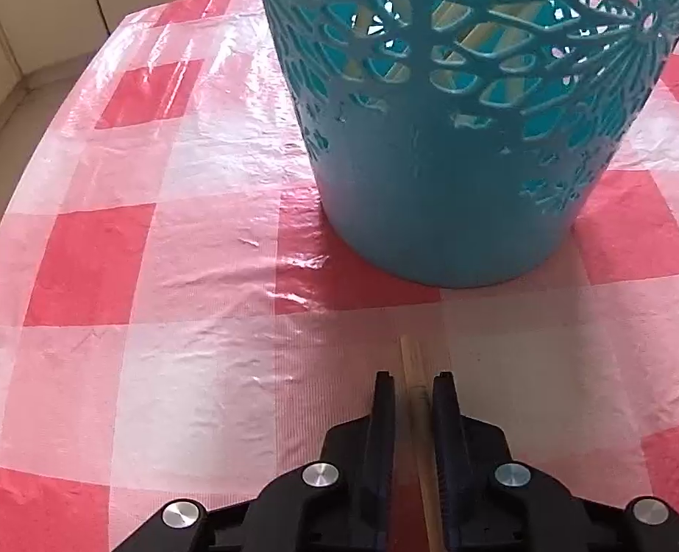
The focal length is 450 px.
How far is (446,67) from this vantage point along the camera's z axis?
0.245ft

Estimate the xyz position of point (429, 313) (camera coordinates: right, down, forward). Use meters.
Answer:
(0.029, 0.012, 0.143)

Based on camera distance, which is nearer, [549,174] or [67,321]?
[549,174]

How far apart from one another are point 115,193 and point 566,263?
18.9 centimetres

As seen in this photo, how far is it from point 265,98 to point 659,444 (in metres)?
0.221

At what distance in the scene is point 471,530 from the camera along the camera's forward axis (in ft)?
0.216

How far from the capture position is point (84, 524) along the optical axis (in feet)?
0.364

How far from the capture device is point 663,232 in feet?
0.492

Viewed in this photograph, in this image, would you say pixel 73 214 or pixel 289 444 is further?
pixel 73 214

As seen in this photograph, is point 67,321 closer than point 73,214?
Yes

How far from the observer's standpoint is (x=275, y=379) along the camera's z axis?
0.135m

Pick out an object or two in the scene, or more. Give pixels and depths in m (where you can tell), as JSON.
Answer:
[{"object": "teal cut-out basket", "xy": [469, 89], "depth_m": 0.078}, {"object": "counter", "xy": [131, 266], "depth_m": 0.163}, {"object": "wooden chopstick", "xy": [432, 501]}]

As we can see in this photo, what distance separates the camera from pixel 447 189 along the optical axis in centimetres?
10.6

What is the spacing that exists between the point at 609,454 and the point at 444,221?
0.281 feet

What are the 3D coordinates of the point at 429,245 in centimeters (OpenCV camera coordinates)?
(2.6, -0.9, 12.9)

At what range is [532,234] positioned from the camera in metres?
0.124

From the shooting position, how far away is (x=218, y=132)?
0.656 feet

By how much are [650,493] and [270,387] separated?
0.121 m
